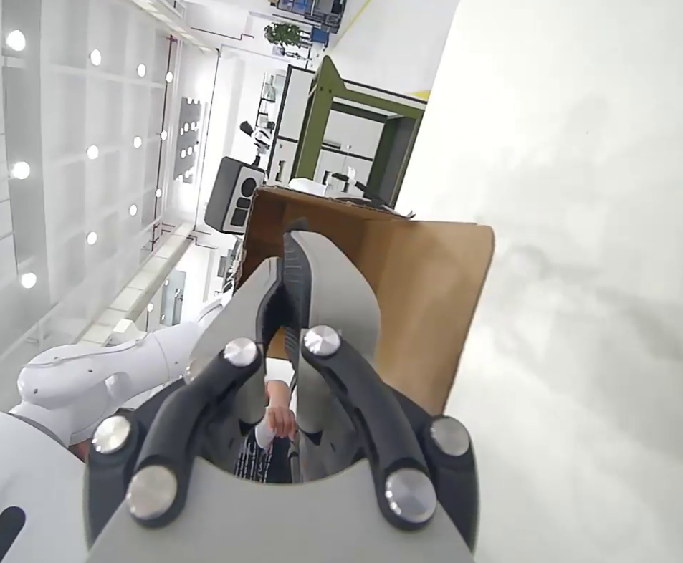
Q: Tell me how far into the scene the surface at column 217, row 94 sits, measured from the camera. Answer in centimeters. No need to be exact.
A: 500 cm
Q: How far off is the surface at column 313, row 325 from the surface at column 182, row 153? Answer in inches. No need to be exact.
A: 251 in
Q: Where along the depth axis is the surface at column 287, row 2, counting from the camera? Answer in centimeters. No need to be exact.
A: 324 cm
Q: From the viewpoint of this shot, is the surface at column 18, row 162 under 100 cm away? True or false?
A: False
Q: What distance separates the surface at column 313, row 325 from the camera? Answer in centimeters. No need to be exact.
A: 10 cm
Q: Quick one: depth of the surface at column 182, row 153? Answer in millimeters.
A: 5417 mm
